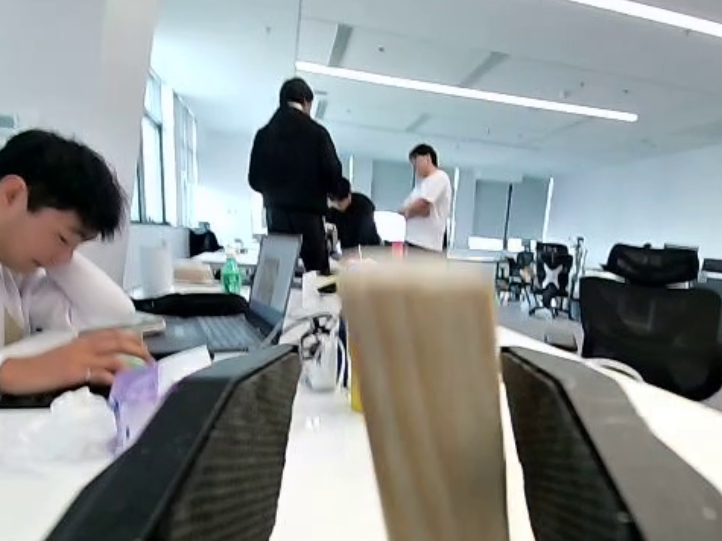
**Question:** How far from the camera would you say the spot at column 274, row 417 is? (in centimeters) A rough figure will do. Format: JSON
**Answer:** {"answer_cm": 9}

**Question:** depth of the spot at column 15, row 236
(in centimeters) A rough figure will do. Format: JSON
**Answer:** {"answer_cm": 85}

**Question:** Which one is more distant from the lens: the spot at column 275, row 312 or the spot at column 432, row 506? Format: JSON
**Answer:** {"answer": "spot at column 275, row 312"}

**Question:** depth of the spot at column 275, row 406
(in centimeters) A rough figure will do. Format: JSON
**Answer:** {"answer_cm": 9}

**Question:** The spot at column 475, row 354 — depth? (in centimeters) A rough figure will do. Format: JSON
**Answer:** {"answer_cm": 8}

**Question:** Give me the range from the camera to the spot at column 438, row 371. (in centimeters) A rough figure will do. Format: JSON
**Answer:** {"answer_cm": 8}

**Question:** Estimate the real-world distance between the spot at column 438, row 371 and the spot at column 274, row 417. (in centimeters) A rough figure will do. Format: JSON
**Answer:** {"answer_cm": 3}

